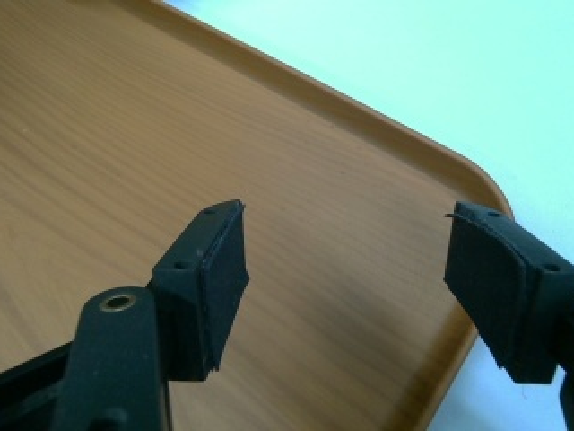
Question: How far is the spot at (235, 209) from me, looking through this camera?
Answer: 9.8 cm

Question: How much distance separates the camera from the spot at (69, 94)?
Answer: 19.0 cm

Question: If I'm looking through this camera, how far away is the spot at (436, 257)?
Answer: 13.7 cm

